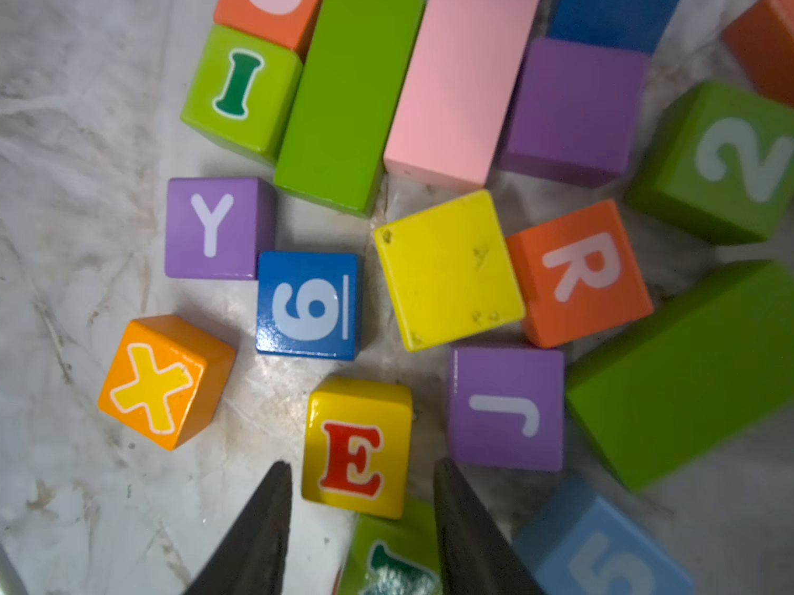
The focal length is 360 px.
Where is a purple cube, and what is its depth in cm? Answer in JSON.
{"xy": [576, 108], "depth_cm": 9.3}
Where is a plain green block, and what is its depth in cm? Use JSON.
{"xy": [736, 347], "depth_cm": 8.7}
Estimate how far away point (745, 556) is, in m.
0.099
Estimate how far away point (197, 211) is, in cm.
10.7
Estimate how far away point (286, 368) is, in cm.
11.8
